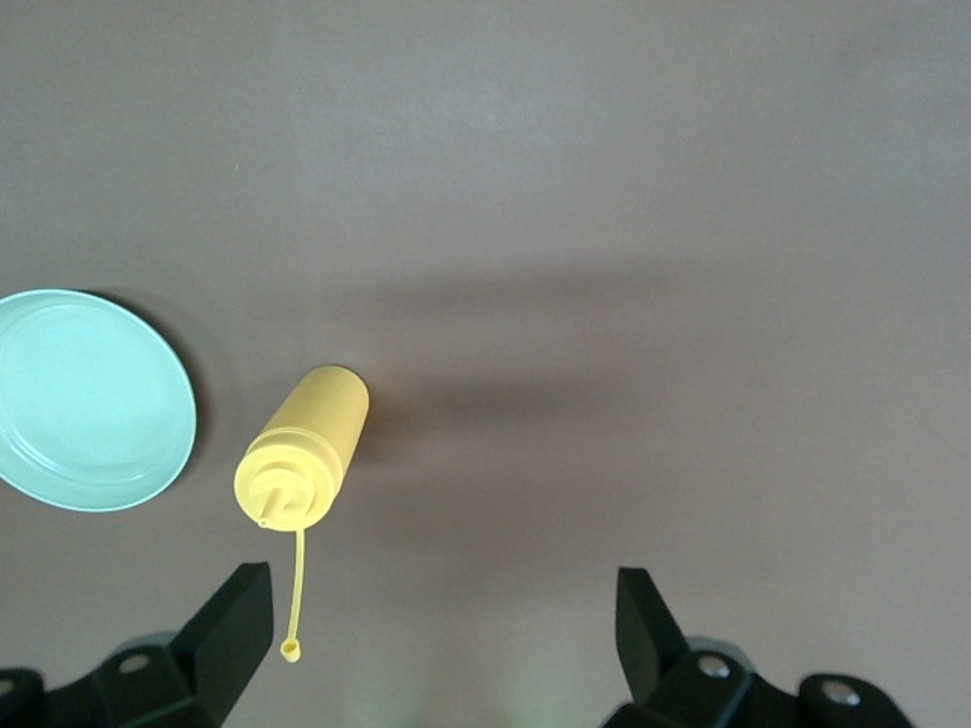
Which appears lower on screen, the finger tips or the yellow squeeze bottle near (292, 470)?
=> the finger tips
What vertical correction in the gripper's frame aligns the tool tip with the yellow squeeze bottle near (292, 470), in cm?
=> down: 2.5
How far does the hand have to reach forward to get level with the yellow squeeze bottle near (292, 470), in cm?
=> 19.0
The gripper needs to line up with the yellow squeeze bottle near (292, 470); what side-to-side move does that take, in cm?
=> left: 10.7
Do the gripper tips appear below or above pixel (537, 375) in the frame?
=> below
